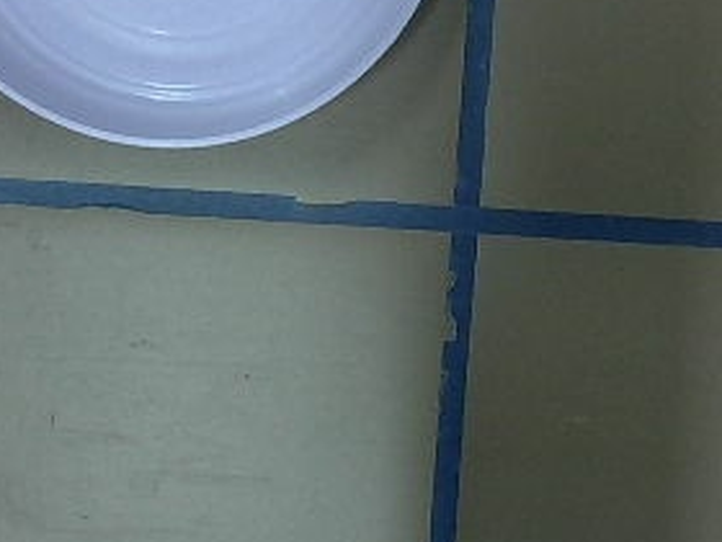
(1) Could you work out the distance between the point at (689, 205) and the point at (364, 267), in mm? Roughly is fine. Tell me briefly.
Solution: 126 millimeters or so.
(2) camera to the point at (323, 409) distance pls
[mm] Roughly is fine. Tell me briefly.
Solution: Maybe 471 millimeters.
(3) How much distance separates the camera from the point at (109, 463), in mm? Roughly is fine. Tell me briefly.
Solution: Approximately 478 millimeters.
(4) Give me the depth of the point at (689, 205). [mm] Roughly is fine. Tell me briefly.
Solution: 452 millimeters from the camera.
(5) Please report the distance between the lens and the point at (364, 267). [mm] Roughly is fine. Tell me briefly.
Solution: Roughly 461 millimeters.
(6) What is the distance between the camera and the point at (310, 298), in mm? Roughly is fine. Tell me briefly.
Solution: Somewhere near 464 millimeters.
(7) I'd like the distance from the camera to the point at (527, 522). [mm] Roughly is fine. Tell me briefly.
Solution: Approximately 475 millimeters.
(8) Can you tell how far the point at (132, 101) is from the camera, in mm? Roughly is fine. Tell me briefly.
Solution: It's roughly 441 millimeters from the lens.
